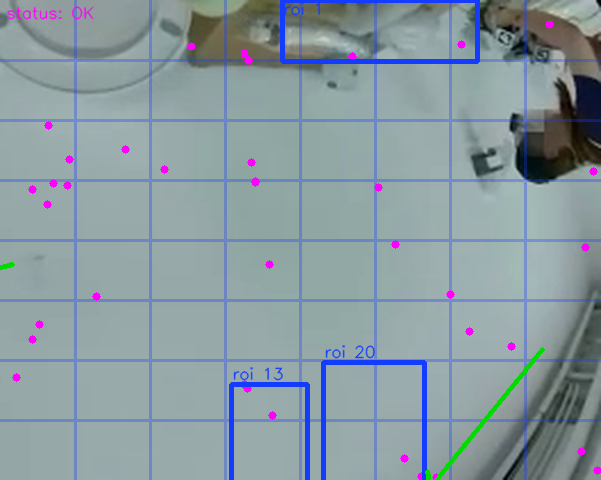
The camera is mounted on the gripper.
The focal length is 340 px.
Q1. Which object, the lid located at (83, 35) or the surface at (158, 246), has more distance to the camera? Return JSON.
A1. {"result": "surface at (158, 246)"}

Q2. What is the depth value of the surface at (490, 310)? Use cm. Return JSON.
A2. {"result_cm": 161.7}

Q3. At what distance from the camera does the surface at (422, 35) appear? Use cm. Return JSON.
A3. {"result_cm": 78.3}

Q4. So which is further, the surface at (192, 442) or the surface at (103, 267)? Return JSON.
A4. {"result": "surface at (192, 442)"}

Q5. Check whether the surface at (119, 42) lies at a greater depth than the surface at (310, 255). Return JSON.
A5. {"result": false}

